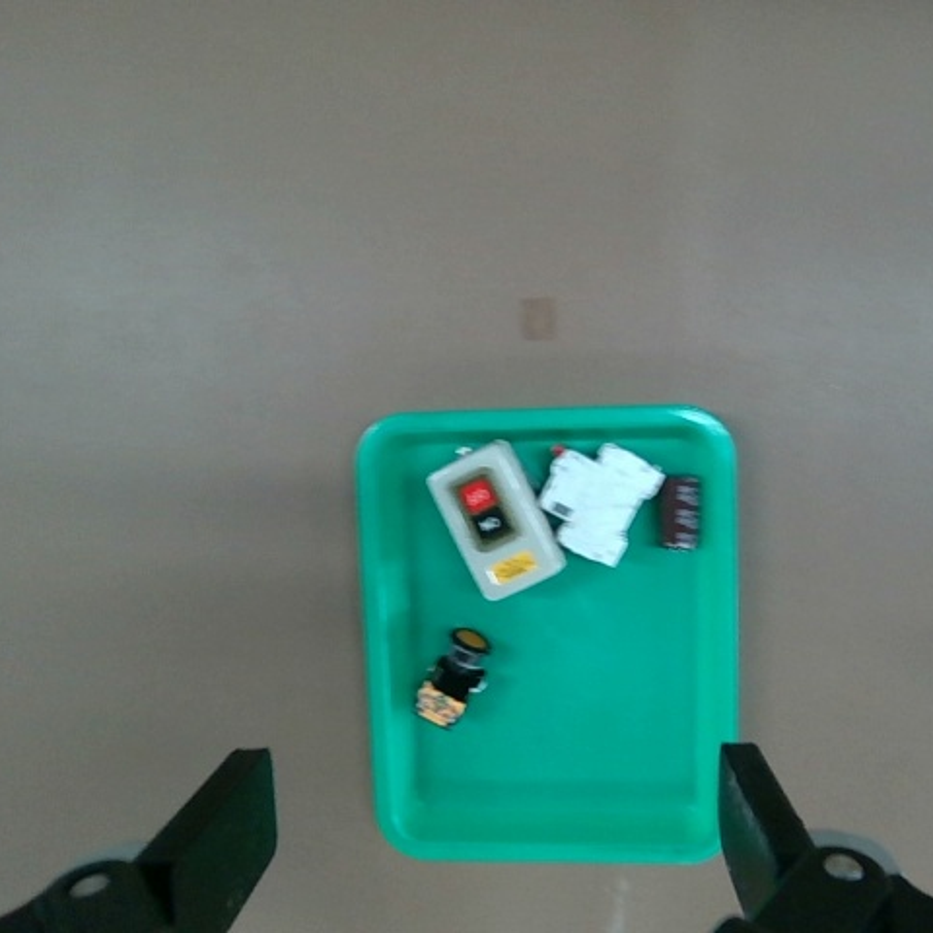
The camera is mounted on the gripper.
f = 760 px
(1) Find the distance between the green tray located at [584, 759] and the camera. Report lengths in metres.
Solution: About 0.569 m
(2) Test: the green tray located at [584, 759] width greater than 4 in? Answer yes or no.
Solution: Yes
